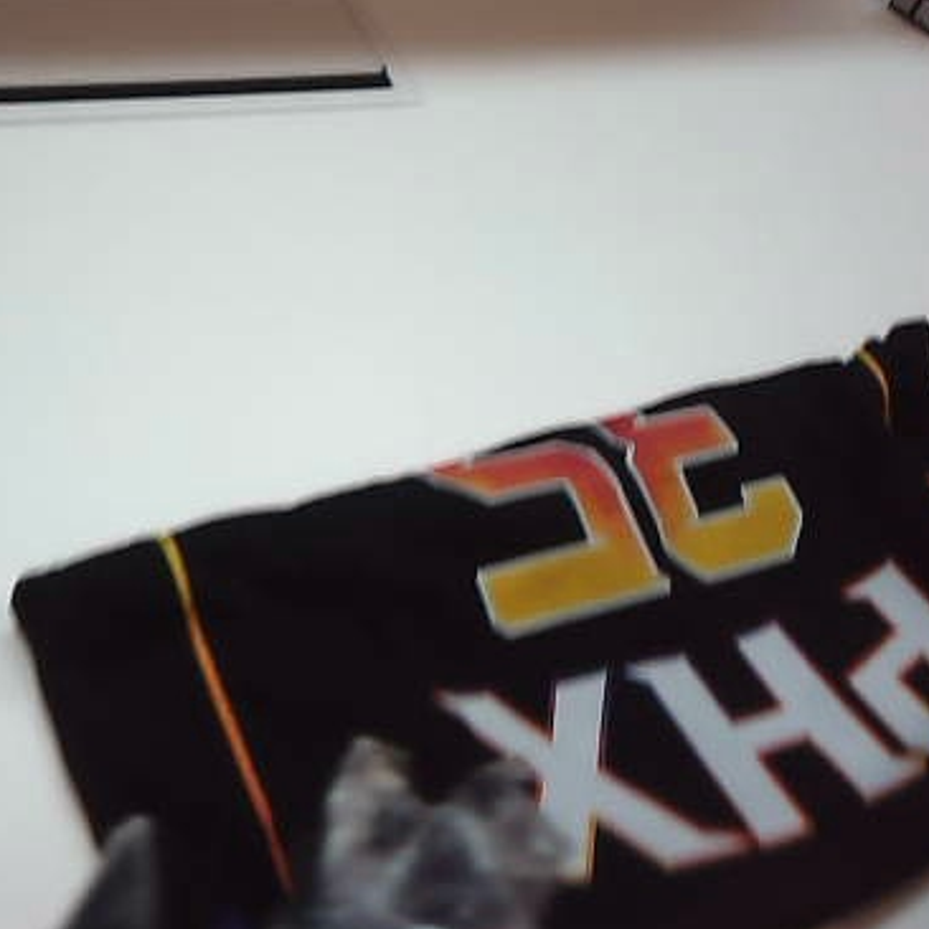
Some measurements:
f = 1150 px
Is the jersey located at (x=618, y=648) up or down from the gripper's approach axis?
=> down
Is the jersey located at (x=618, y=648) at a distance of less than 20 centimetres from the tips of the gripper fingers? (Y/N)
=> N
